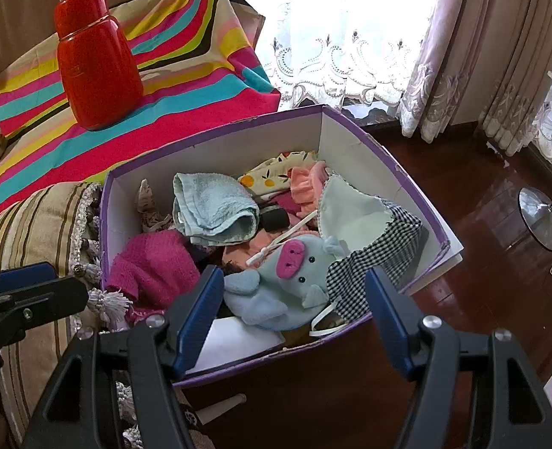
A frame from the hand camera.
what's the real distance point (359, 390) to point (356, 303)
No need to be exact.
Answer: 26 inches
Distance of point (221, 21) from the lens? No need to be exact.
Answer: 14 inches
How far is point (284, 193) from me, looking through this camera? No need to be exact.
Answer: 14 inches
3.4 inches — is point (389, 252) closer than that to the camera? Answer yes or no.
Answer: No
